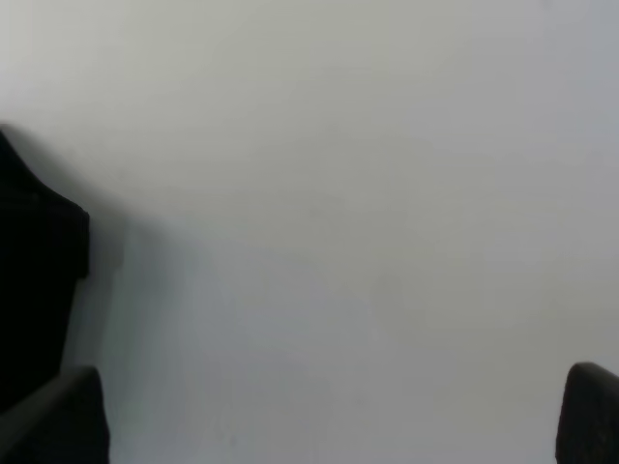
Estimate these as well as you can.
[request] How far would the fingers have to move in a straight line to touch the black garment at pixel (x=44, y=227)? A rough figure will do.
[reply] It's 17 cm.
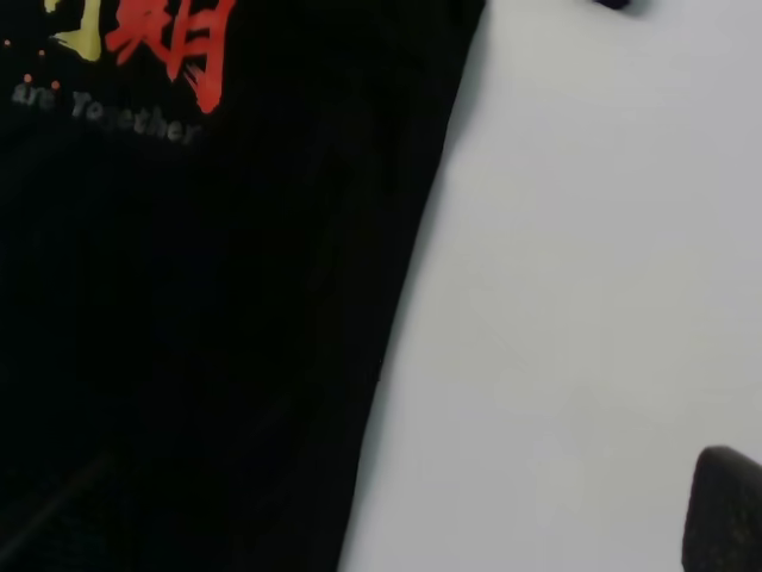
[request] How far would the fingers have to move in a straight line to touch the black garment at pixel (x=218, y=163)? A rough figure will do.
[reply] It's 24 cm.
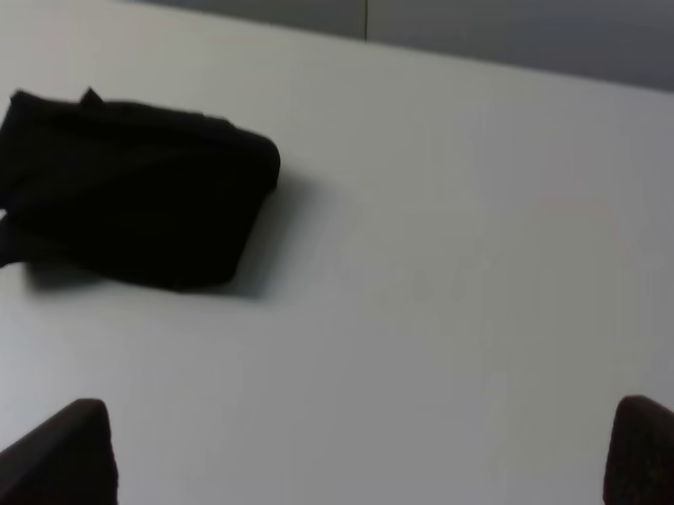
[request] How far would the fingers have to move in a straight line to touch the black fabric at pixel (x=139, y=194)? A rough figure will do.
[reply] It's 37 cm.
